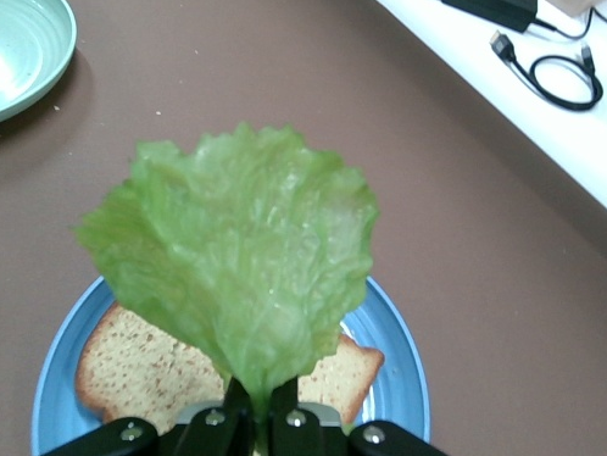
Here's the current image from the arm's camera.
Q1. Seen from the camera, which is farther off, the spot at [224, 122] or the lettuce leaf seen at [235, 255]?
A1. The spot at [224, 122] is further away.

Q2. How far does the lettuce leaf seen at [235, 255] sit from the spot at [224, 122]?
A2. About 252 mm, straight-line.

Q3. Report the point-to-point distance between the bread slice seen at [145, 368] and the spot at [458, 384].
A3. Just about 187 mm.

